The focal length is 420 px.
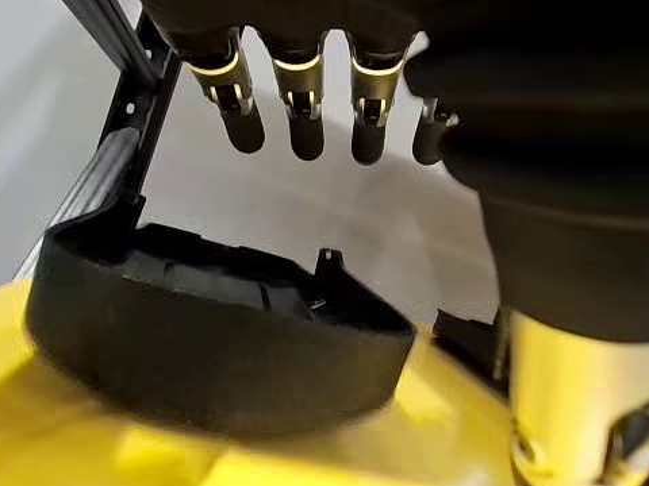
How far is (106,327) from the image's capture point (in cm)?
12.0

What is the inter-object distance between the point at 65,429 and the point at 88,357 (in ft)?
0.066

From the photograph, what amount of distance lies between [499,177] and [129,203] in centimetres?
22.9

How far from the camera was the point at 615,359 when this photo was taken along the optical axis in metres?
0.069

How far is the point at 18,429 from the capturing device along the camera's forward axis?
0.106 m

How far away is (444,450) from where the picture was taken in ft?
0.571

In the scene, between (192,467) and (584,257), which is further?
(192,467)

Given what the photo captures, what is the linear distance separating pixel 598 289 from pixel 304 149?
0.529ft

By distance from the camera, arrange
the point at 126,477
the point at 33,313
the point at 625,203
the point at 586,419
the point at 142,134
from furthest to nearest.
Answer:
the point at 142,134
the point at 33,313
the point at 126,477
the point at 586,419
the point at 625,203

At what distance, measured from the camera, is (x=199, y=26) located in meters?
0.093

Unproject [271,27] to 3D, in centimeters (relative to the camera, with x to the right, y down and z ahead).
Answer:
(-1.1, -4.4, 8.9)

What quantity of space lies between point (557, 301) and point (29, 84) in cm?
78.0

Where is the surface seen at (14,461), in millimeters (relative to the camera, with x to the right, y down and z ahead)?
(-72, 51, 97)

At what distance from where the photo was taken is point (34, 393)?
121 millimetres

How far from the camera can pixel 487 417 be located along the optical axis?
23.8 centimetres

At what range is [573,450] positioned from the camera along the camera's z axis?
0.270 ft

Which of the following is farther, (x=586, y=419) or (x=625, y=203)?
(x=586, y=419)

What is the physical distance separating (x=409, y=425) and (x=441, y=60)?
166 mm

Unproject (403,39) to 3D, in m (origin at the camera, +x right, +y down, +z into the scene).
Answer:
(0.021, -0.054, 0.116)

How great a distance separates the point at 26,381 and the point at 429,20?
141 mm

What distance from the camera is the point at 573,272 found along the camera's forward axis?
65mm

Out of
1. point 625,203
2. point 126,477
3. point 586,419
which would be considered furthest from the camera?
point 126,477

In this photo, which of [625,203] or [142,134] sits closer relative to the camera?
[625,203]
